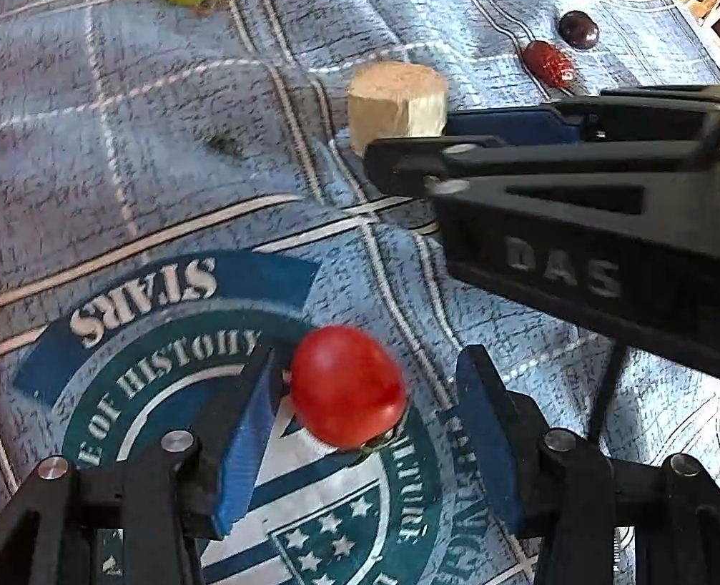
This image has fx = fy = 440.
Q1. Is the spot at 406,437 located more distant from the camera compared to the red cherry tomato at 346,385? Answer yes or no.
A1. yes

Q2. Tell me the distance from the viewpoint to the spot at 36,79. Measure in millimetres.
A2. 128 millimetres

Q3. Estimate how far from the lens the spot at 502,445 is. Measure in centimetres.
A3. 8.3 centimetres

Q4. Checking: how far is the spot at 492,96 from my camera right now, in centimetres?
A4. 19.5 centimetres

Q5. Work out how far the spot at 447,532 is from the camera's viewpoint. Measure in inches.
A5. 5.2 inches

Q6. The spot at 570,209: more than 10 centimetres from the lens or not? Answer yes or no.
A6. no

